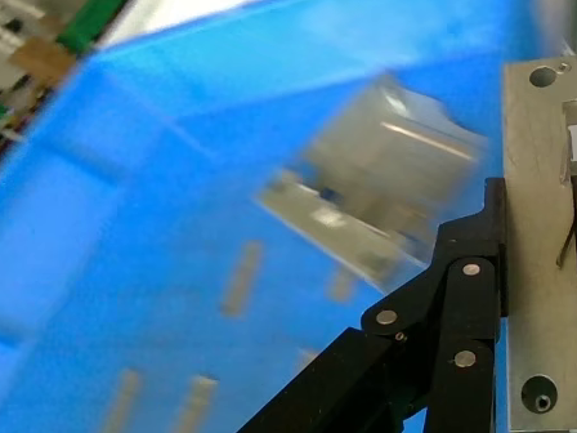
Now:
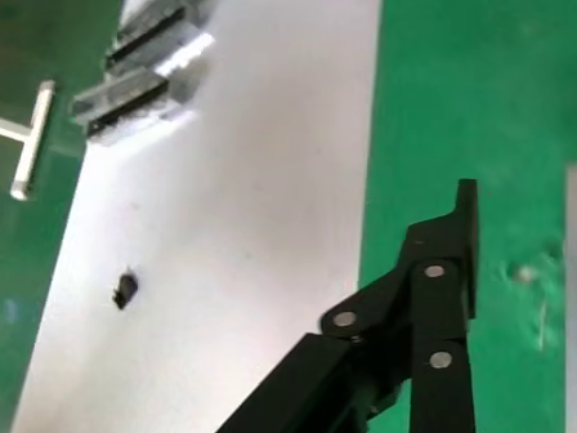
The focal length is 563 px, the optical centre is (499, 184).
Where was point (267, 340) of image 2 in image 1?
out of view
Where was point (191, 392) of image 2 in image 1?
out of view
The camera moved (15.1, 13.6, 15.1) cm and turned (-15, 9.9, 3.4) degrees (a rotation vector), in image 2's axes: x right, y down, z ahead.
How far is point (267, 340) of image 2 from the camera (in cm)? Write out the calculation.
In image 1: out of view, so can't triangulate
Depth by eye ≈ 44.1 cm
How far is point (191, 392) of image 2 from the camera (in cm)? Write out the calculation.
In image 1: out of view, so can't triangulate
Depth by eye ≈ 45.8 cm
